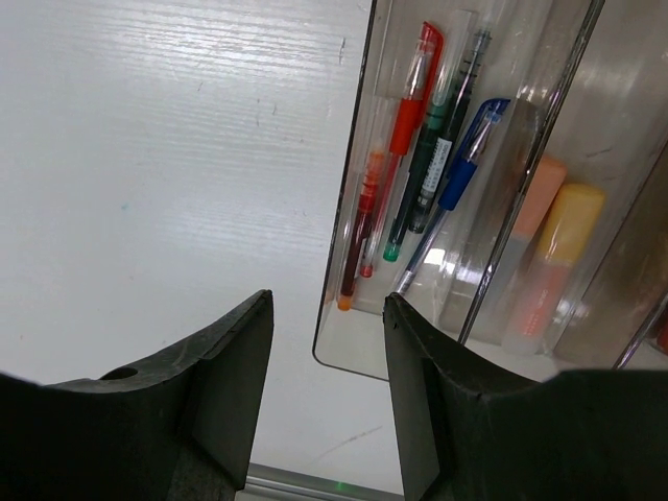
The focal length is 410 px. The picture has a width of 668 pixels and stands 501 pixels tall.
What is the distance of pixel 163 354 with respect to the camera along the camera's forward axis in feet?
0.293

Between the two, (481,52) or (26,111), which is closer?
(481,52)

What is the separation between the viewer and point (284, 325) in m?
0.310

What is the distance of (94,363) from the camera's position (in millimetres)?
368

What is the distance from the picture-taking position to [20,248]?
0.320 metres

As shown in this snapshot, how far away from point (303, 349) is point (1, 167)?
25.2 centimetres

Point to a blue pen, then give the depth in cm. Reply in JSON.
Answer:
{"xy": [459, 177], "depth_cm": 22.5}

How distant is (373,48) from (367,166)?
62 millimetres

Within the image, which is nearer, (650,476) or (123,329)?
(650,476)

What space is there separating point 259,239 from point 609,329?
229 millimetres

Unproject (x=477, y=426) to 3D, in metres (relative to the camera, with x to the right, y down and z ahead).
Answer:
(0.017, 0.022, 0.050)

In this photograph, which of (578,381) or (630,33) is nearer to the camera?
(578,381)

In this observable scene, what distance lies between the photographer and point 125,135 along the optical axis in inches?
10.24

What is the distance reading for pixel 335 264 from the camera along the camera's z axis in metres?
0.278

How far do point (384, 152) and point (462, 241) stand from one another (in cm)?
7.3

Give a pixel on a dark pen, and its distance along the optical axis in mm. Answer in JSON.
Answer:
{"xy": [438, 146], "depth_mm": 221}

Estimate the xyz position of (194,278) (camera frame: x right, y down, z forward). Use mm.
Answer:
(-110, 23, 304)

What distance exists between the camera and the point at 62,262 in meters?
0.319

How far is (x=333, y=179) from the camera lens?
251 mm
